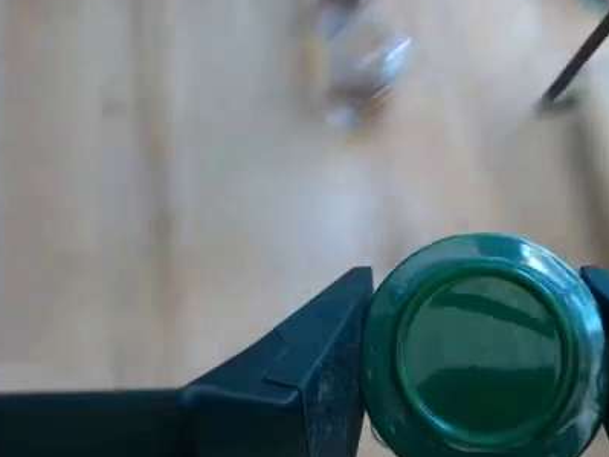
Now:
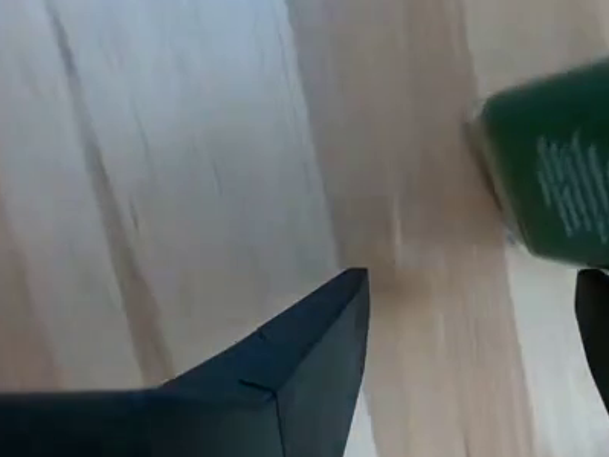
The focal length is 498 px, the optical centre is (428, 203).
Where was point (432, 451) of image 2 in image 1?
out of view
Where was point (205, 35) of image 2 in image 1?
out of view
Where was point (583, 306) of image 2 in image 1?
on the gripper
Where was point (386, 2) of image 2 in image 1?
out of view
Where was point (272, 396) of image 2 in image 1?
on the gripper
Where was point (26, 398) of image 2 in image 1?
on the gripper
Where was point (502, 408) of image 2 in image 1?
out of view
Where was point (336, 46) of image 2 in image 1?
out of view
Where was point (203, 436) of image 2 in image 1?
on the gripper
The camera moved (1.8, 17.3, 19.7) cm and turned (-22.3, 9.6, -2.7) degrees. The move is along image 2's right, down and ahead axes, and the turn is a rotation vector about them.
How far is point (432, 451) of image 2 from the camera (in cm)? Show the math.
Match in image 1: out of view, so can't triangulate
Depth ≈ 12.9 cm
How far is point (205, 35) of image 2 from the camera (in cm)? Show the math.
Match in image 1: out of view, so can't triangulate
Depth ≈ 10.4 cm
